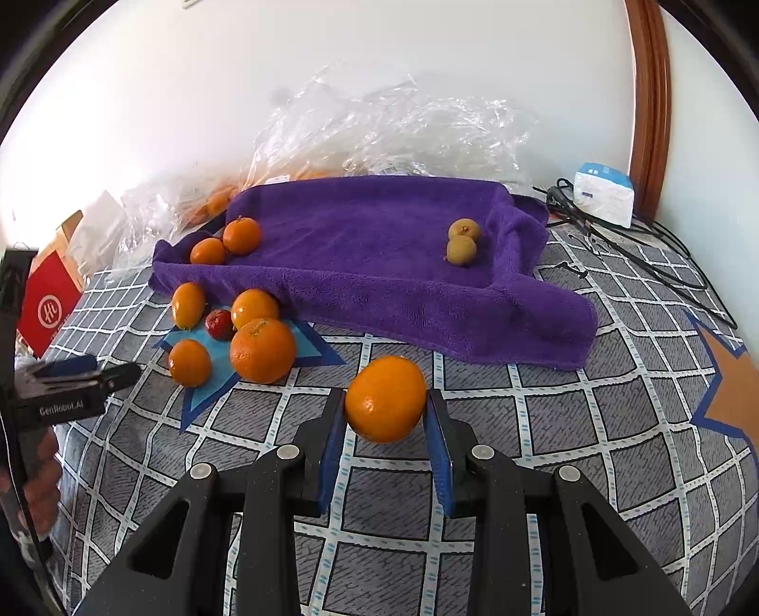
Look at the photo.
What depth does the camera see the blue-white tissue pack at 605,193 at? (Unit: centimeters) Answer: Approximately 27.0 centimeters
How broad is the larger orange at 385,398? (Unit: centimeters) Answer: Approximately 2.9 centimeters
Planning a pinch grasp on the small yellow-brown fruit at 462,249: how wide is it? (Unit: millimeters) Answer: Approximately 23 millimeters
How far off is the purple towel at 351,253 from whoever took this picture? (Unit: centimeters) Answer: Approximately 25.0 centimeters
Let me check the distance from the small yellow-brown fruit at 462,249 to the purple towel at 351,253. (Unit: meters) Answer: Approximately 0.096 meters
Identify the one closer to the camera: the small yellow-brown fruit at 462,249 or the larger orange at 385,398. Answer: The larger orange
